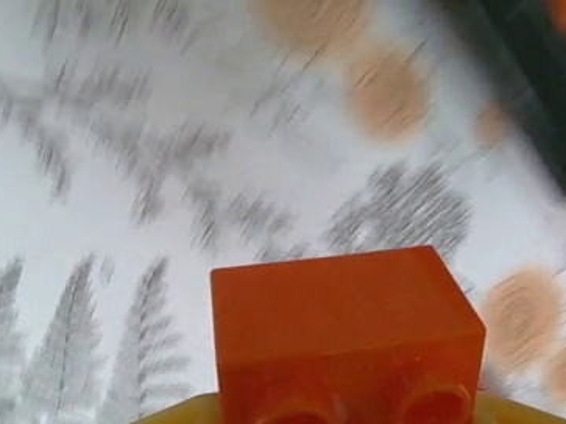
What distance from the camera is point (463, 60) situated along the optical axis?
200 mm

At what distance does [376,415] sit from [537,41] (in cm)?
12.5

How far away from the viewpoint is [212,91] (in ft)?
0.573

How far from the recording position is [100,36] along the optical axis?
0.162 meters

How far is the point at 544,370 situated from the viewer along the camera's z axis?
0.240 meters

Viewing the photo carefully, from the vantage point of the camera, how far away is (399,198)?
20.2 centimetres

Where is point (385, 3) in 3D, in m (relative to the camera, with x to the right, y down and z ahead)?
(0.032, -0.065, 0.187)

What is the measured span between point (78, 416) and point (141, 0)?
11.8 cm

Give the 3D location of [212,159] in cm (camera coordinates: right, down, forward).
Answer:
(-2.0, -1.5, 17.9)

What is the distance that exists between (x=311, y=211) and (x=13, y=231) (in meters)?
0.084

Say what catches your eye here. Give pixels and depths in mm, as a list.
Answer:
- black bin [499, 28]: 160 mm
- orange brick [346, 340]: 73 mm

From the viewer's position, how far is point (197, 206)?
0.180 metres

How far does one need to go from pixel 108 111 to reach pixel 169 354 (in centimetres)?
7.3

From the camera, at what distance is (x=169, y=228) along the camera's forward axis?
178mm

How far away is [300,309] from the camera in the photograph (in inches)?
3.10

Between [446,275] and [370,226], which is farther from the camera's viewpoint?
[370,226]

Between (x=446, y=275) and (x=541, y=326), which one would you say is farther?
(x=541, y=326)

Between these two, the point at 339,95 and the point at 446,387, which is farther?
the point at 339,95
